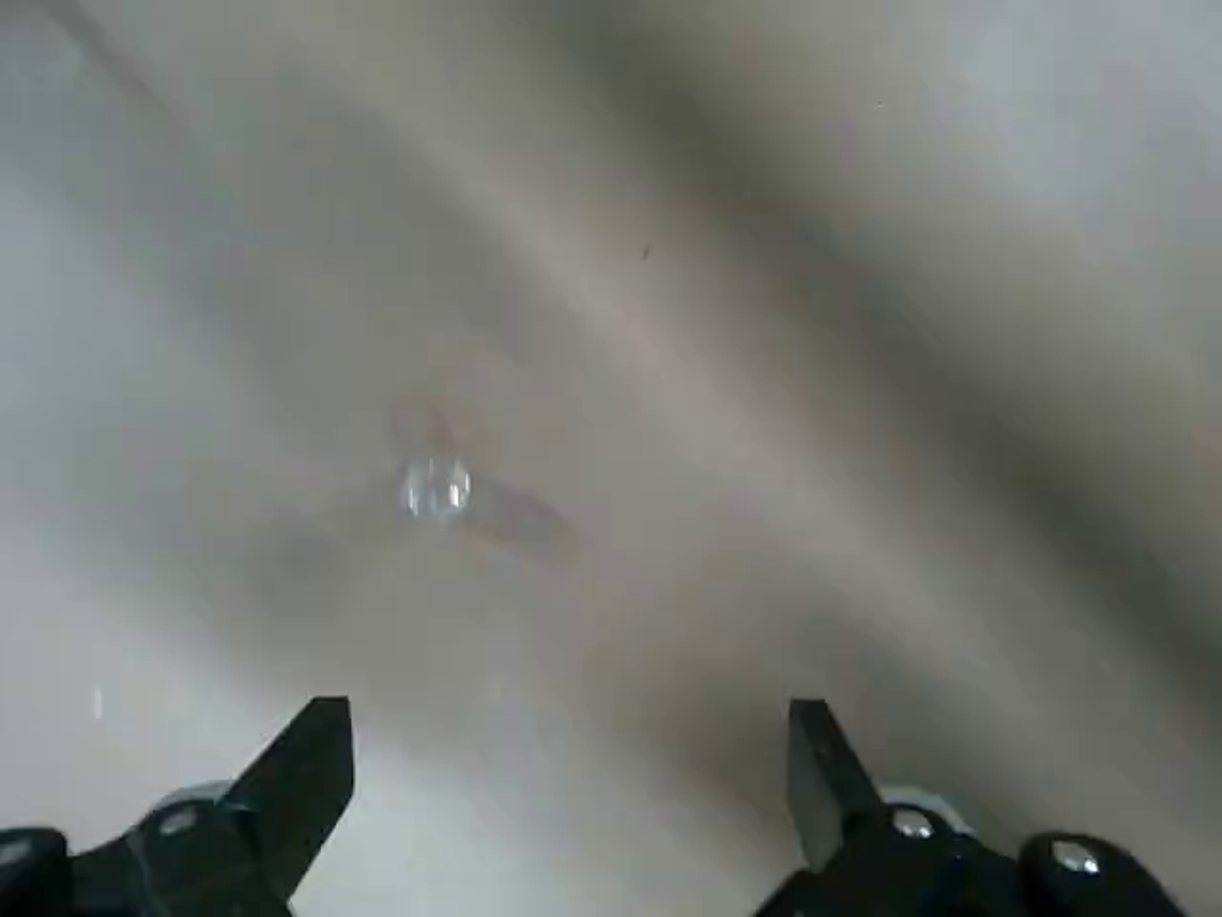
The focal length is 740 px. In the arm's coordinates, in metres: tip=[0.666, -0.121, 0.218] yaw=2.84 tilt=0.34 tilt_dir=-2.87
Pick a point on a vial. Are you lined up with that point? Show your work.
Vial: pixel (434, 491)
Going straight down, the gripper lands at: (480, 593)
Offset right in the picture ≈ -0.023 m
Offset up in the picture ≈ 0.050 m
Picture right, in the arm's axes = (cos(yaw), sin(yaw)) = (cos(2.84), sin(2.84)) = (-0.955, 0.297)
Picture up, in the arm's axes = (-sin(yaw), cos(yaw)) = (-0.297, -0.955)
Move = offset right × picture right + offset up × picture up = -0.023 × (-0.955, 0.297) + 0.050 × (-0.297, -0.955) = (0.007, -0.055) m
New position = tip + move = (0.666, -0.121) + (0.007, -0.055) = (0.673, -0.176) m
Distance to move = √(0.007² + (-0.055)²) = 0.055 m
Lined up (within 0.02 m)? 0.055 ≥ 0.02, so no
